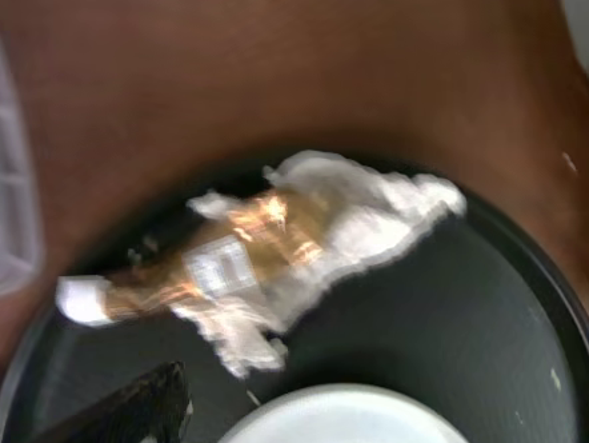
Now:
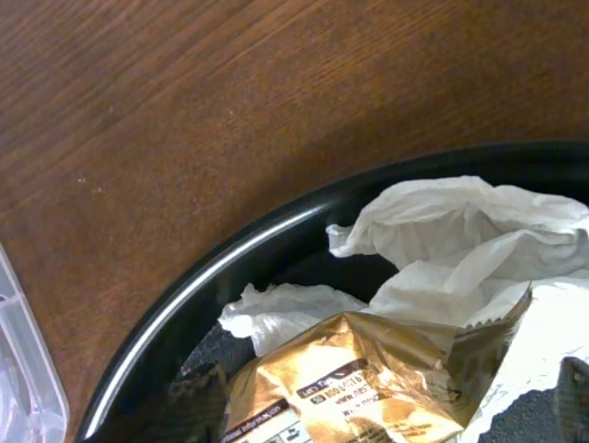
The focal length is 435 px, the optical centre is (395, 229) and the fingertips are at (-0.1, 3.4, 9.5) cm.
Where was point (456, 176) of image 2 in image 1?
[332, 152]
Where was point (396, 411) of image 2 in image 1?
[295, 240]
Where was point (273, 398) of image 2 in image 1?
[232, 233]
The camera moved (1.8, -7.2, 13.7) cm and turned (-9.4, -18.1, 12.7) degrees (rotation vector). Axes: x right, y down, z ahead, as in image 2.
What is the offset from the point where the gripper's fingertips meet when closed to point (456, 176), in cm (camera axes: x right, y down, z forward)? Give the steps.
In image 1: (332, 152)
Lens distortion: small
Corrected for the turn = (332, 152) rotated by (9.4, 18.1, -12.7) degrees = (446, 77)
Parallax in y = 77 − 176 = -99 px
Pixels from centre = 77 − 229 = -152 px
Depth = (focal length × move down − pixels from centre × move ahead) / parallax = (435 × (-7.2) − (-152) × 13.7) / (-99) = (-3132 − (-2082.4)) / (-99) = -1049.6 / (-99) = 10.6 cm
Right of the camera = (x − centre x) × depth / focal length = (456 − 395) × 10.6 / 435 = 1.5 cm
Down from the camera = (y − centre y) × depth / focal length = (176 − 229) × 10.6 / 435 = -1.3 cm
Offset = (right, down, depth) − fingertips = (1.5, -1.3, 10.6) − (-0.1, 3.4, 9.5) = (1.6, -4.7, 1.1) cm
Between the fingers? no
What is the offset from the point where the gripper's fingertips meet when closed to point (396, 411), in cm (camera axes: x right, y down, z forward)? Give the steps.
In image 1: (295, 240)
Lens distortion: small
Corrected for the turn = (295, 240) rotated by (9.4, 18.1, -12.7) degrees = (430, 175)
Parallax in y = 175 − 411 = -236 px
Pixels from centre = 175 − 229 = -54 px
Depth = (focal length × move down − pixels from centre × move ahead) / parallax = (435 × (-7.2) − (-54) × 13.7) / (-236) = (-3132 − (-739.8)) / (-236) = -2392.2 / (-236) = 10.1 cm
Right of the camera = (x − centre x) × depth / focal length = (396 − 395) × 10.1 / 435 = 0.0 cm
Down from the camera = (y − centre y) × depth / focal length = (411 − 229) × 10.1 / 435 = 4.2 cm
Offset = (right, down, depth) − fingertips = (0.0, 4.2, 10.1) − (-0.1, 3.4, 9.5) = (0.1, 0.8, 0.6) cm
Between the fingers? maybe
